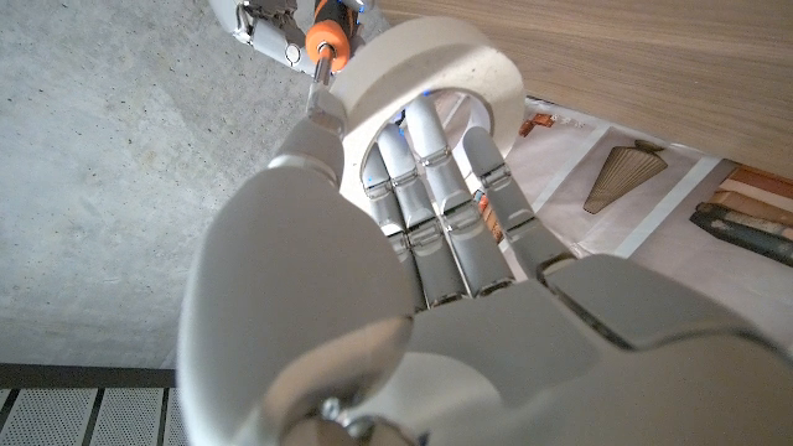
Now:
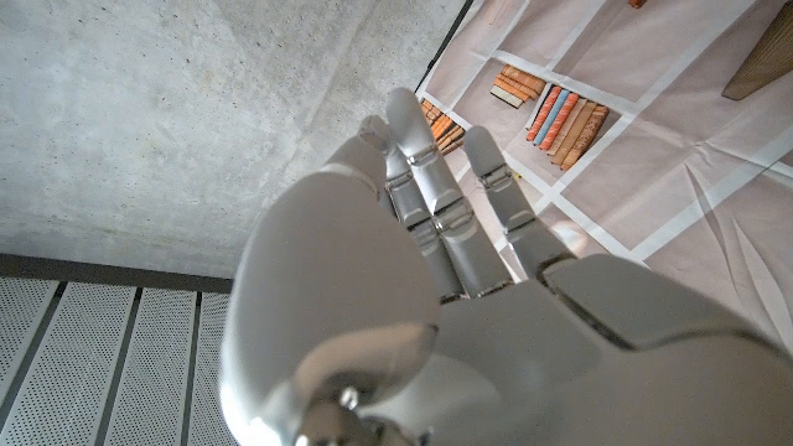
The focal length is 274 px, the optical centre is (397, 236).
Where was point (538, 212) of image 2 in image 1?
hidden
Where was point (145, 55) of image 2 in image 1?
[81, 134]
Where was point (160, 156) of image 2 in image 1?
[78, 232]
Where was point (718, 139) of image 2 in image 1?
[585, 242]
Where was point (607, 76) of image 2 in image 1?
hidden
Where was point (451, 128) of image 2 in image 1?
hidden
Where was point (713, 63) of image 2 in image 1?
[575, 184]
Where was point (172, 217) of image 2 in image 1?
[81, 298]
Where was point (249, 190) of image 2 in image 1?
[184, 266]
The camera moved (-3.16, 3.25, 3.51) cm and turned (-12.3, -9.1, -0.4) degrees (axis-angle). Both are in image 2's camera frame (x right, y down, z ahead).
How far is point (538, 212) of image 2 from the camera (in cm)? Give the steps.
In image 1: hidden, so can't triangulate
Depth: about 47.6 cm
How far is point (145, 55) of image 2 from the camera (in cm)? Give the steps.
In image 1: (81, 134)
Lens distortion: small, but non-square pixels can throw off triangulation
Depth: about 71.6 cm
